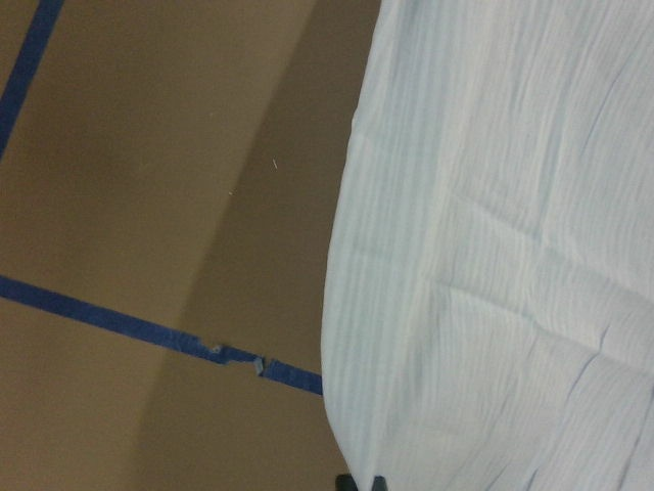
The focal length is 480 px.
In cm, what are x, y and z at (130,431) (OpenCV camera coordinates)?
(-9.7, 9.0, 23.4)

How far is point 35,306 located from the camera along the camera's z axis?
0.735ft

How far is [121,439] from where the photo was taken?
232 mm

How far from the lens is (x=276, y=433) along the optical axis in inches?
9.68

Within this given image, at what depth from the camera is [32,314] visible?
0.224 meters

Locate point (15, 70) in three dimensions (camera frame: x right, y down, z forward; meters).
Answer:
(-0.146, -0.083, 0.221)

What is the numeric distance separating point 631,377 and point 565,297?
63 millimetres

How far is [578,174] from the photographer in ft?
0.854

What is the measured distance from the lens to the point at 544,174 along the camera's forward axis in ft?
0.834

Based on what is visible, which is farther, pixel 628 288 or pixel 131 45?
pixel 628 288

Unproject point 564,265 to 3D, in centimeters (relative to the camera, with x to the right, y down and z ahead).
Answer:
(12.9, 0.9, 25.8)

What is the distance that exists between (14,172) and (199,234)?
0.089 meters

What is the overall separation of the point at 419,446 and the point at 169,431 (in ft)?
0.409

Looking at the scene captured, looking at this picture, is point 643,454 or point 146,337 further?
point 643,454

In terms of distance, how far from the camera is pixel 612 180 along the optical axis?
266 mm

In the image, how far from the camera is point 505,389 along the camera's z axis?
24.6cm

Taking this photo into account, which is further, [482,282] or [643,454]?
[643,454]

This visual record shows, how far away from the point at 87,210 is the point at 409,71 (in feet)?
0.547

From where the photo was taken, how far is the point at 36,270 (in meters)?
0.224

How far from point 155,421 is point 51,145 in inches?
5.62

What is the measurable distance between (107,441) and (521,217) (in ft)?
0.779
